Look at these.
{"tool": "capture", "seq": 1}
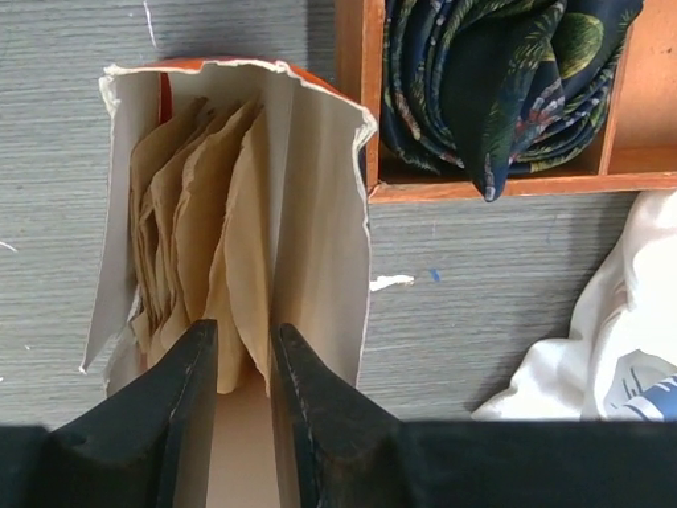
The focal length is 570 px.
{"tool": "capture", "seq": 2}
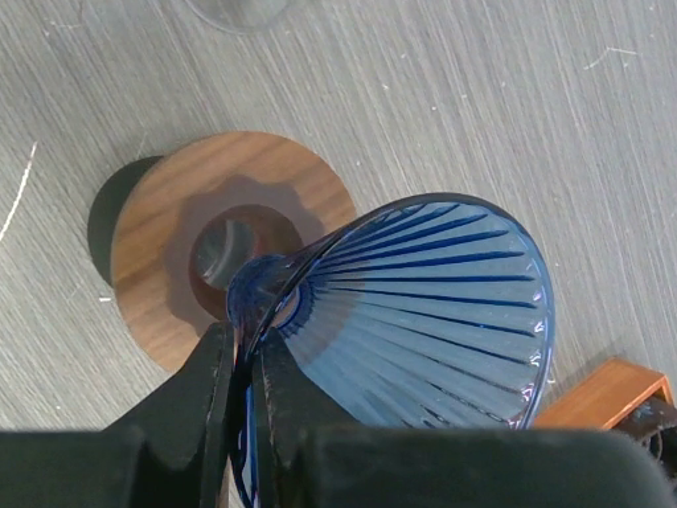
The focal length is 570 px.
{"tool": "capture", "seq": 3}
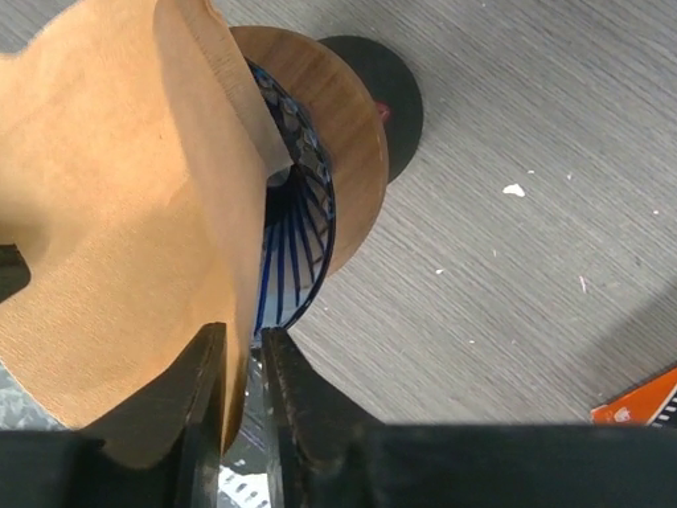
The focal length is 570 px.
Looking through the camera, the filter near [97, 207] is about 0.127 m away.
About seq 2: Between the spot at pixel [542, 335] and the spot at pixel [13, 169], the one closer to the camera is the spot at pixel [542, 335].
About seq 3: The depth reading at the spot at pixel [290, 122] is 0.162 m.
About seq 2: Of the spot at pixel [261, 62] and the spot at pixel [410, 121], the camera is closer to the spot at pixel [261, 62].
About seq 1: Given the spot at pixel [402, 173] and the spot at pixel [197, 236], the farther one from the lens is the spot at pixel [402, 173].
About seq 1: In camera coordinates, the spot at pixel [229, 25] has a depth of 0.223 m.
